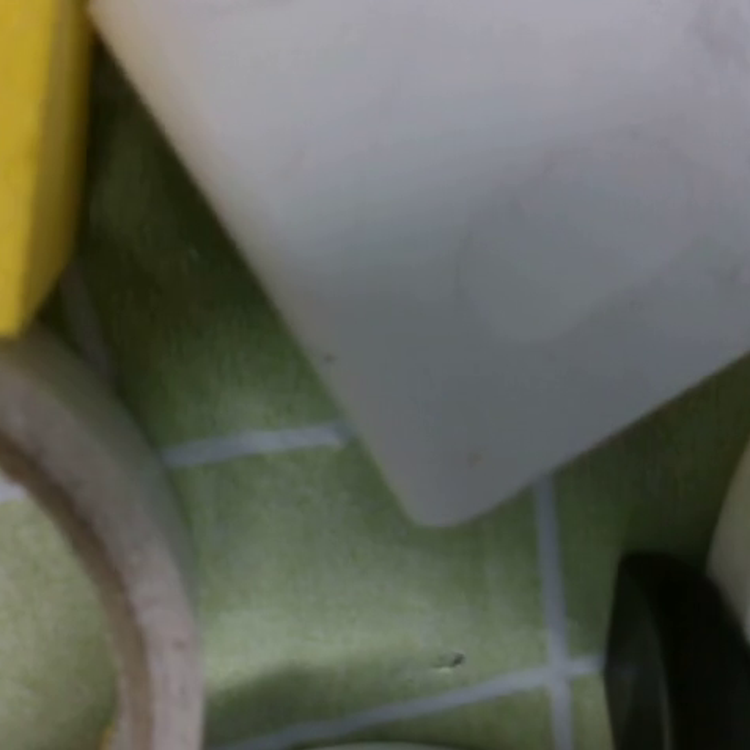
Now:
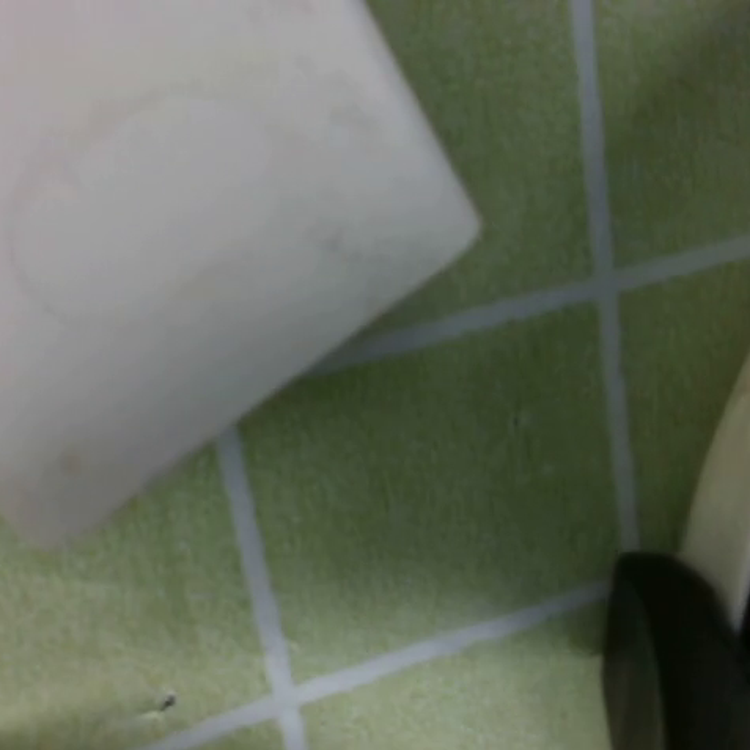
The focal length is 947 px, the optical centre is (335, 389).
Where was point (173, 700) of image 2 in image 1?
[462, 659]
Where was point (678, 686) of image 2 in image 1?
on the gripper
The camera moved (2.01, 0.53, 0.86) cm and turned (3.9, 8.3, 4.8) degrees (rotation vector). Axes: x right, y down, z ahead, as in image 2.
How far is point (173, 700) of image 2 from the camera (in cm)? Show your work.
In image 1: (462, 659)
Lens distortion: small
Corrected for the turn = (462, 659) rotated by (-3.9, -8.3, -4.8) degrees = (350, 721)
Shift in x = 350 − 173 = 177 px
Pixels from centre = 350 − 335 = 15 px
Depth = (focal length × move right − pixels from centre × move ahead) ÷ shift = (947 × 2.01 − 15 × 0.86) ÷ 177 = (1903.47 − 12.9) ÷ 177 = 1890.57 ÷ 177 = 10.7 cm
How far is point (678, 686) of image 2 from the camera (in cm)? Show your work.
In image 1: it moves with the camera, so can't triangulate
Depth by eye ≈ 8.1 cm
